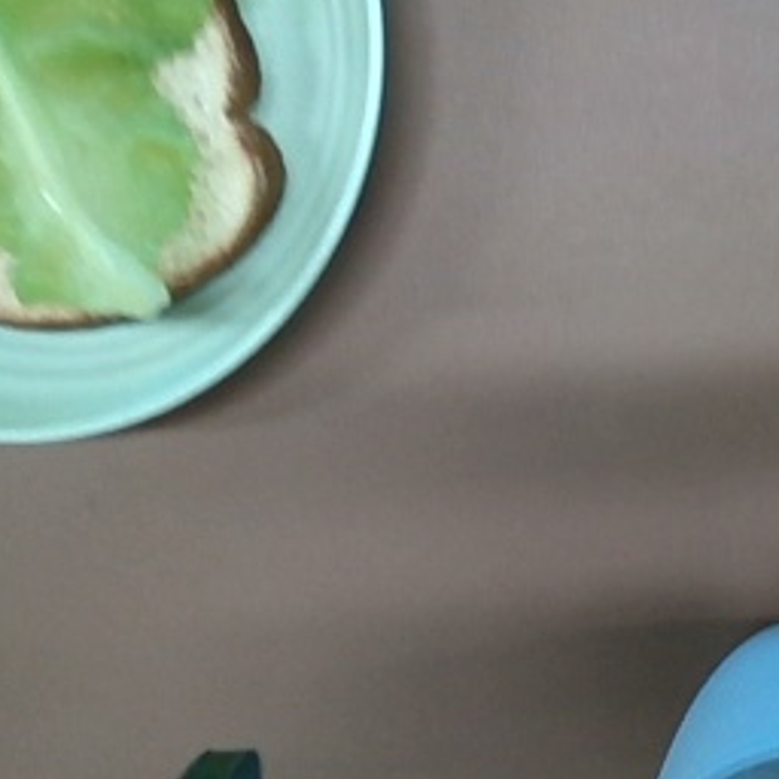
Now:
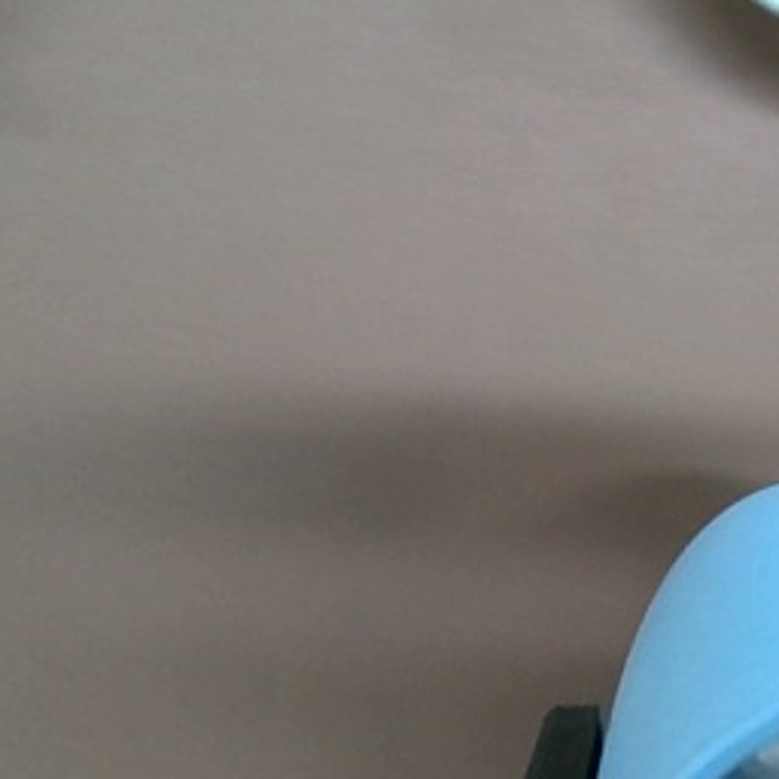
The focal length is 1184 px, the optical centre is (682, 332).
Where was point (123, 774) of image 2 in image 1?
out of view
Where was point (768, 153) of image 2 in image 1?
out of view
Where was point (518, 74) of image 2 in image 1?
out of view
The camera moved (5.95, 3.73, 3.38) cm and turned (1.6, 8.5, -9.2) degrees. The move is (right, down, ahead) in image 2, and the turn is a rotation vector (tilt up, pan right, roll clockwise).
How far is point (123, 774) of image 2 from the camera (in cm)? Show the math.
Same point in image 1: out of view, so can't triangulate
Estimated depth ≈ 28.1 cm
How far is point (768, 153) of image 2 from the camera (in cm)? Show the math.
Same point in image 1: out of view, so can't triangulate
Estimated depth ≈ 28.2 cm
